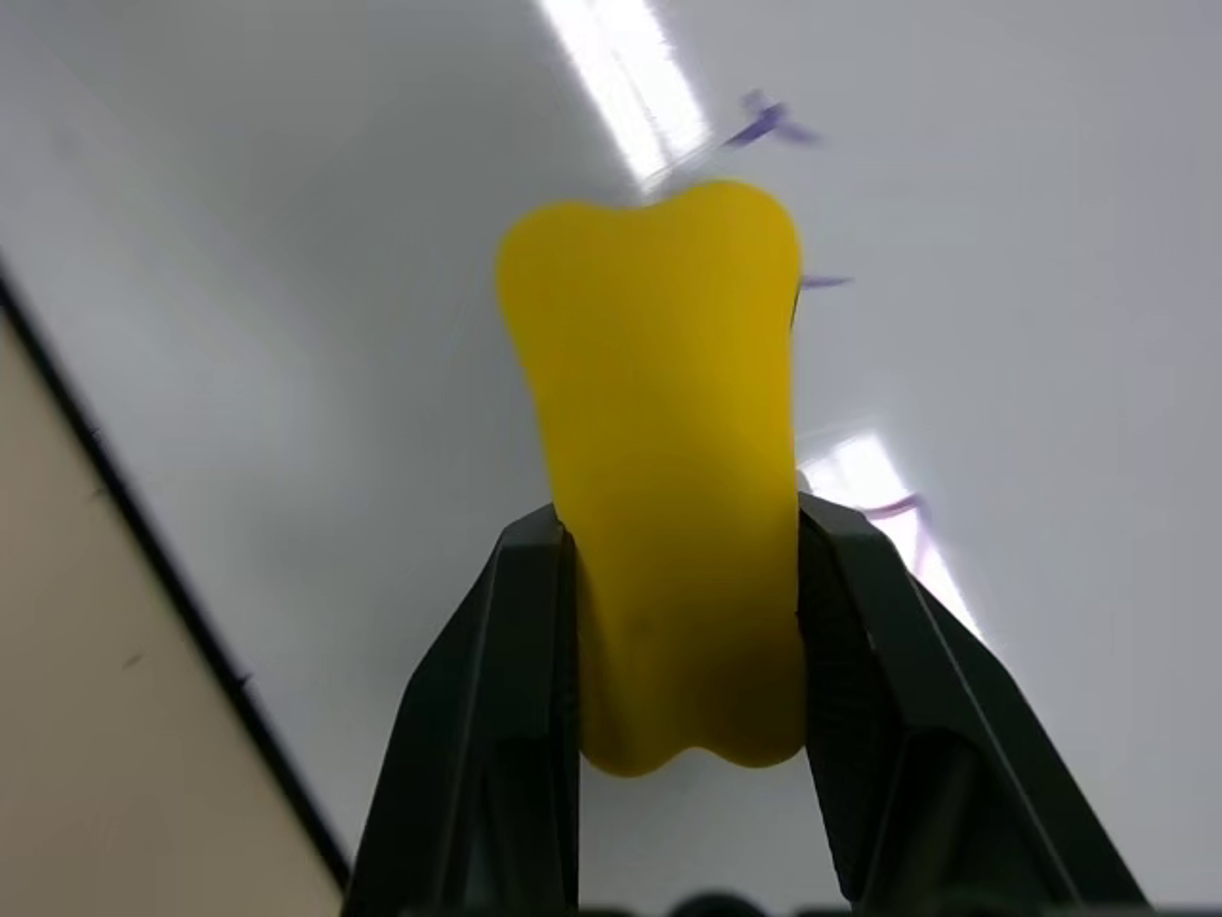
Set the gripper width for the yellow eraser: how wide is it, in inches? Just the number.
1.0
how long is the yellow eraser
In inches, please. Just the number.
2.3
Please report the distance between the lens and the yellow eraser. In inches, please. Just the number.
3.2
